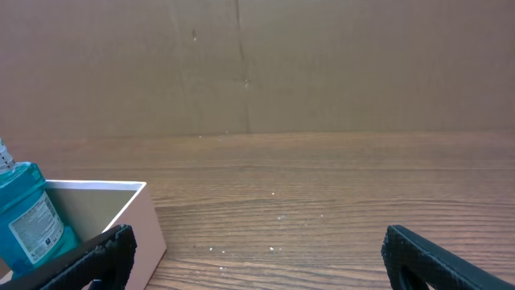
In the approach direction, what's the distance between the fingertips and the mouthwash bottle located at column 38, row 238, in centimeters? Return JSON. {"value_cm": 14}
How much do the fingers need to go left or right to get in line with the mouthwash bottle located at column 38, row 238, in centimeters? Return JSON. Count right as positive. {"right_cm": -23}
